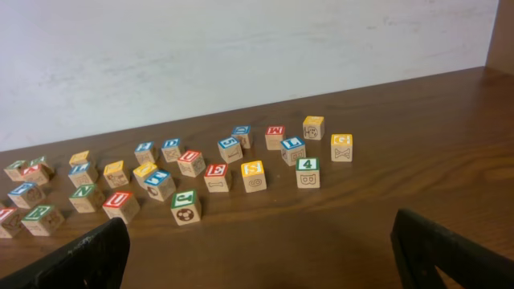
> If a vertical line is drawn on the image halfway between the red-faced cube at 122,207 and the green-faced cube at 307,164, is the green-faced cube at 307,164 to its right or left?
right
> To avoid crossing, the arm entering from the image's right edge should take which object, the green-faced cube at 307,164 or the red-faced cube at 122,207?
the green-faced cube
